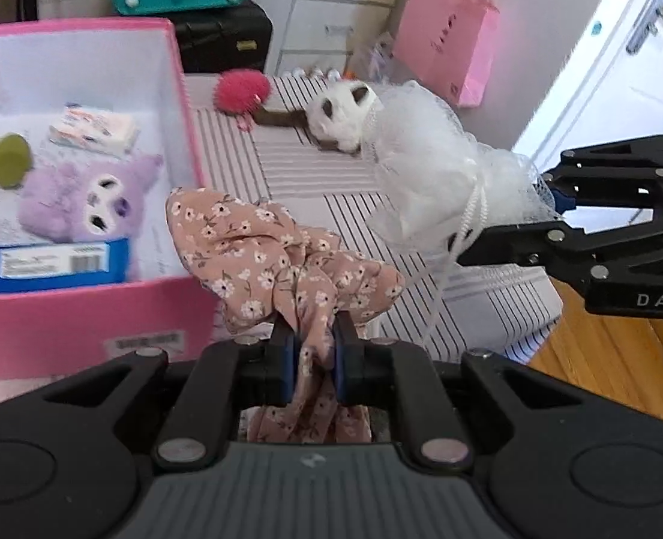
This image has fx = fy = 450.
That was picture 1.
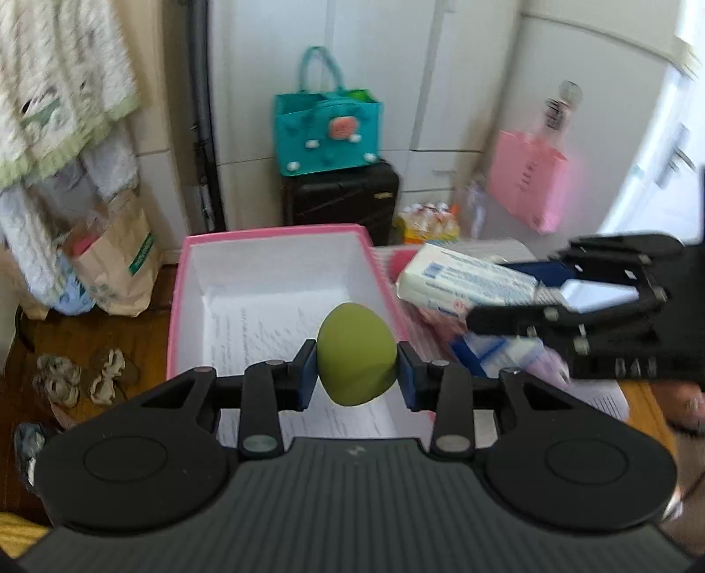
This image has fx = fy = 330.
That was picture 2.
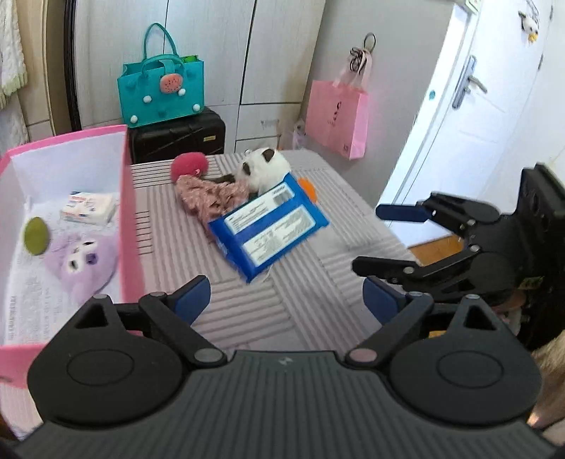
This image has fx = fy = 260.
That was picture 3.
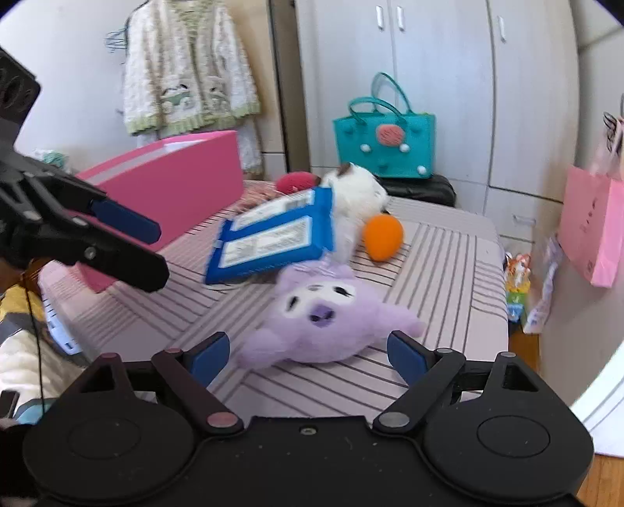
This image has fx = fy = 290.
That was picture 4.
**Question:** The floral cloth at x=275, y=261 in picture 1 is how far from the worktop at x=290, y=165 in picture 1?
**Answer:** 318mm

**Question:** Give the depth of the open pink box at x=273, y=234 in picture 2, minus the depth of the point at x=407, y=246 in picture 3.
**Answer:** -981mm

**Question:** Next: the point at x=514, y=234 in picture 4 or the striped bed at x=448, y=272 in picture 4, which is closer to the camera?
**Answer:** The striped bed at x=448, y=272 in picture 4

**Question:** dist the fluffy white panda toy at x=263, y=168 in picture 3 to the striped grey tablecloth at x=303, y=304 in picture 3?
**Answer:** 192mm

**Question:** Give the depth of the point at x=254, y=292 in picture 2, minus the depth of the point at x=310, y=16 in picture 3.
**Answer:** -529mm

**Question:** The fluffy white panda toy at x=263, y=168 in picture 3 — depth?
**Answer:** 365mm

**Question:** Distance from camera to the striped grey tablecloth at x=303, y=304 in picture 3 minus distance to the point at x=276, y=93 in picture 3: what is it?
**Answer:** -884mm

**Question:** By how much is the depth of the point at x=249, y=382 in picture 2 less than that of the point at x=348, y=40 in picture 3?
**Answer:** 823mm

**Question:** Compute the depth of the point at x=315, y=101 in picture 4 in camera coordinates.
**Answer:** 980mm

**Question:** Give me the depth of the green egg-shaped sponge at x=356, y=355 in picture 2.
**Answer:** 136mm

